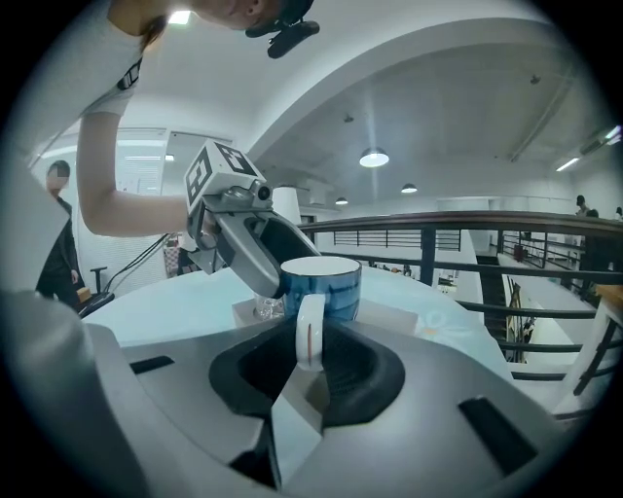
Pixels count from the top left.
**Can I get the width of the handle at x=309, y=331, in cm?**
1.8 cm

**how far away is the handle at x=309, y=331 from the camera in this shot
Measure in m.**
0.091 m

